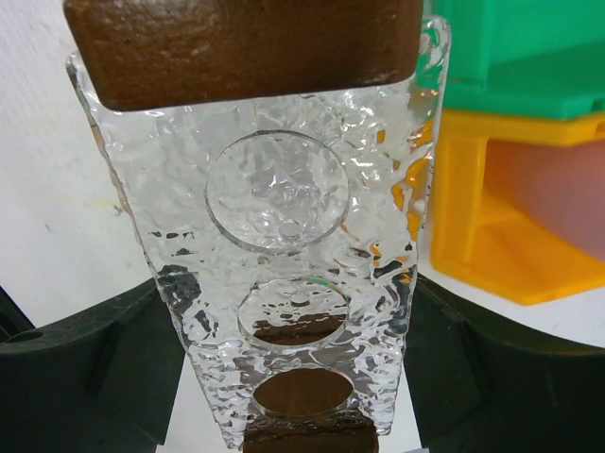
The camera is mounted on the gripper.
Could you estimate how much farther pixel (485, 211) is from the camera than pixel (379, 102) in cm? 21.4
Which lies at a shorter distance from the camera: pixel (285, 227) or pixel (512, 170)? pixel (285, 227)
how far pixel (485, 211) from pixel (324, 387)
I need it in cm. 22.1
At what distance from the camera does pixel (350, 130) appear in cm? 7.1
